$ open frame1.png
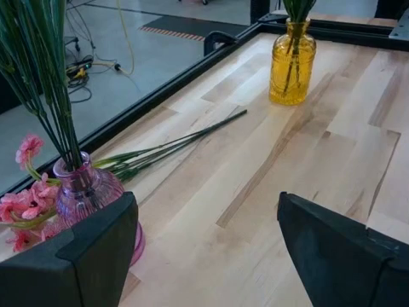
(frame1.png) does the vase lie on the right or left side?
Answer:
Right
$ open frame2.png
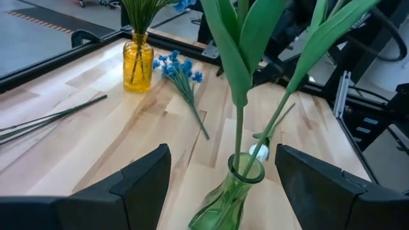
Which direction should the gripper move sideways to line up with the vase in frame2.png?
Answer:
Left
